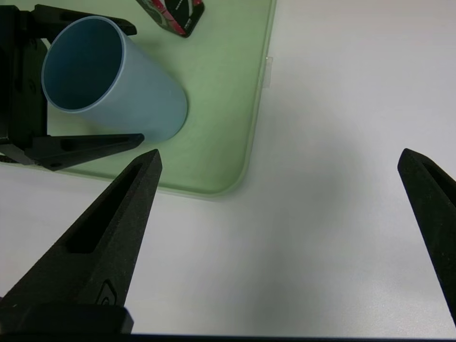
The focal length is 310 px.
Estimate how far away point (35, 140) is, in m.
0.22
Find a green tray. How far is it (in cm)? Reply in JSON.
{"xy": [212, 60], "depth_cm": 30.7}
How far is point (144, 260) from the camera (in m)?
0.29
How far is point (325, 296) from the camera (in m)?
0.25
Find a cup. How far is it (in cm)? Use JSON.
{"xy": [85, 69], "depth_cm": 24.9}
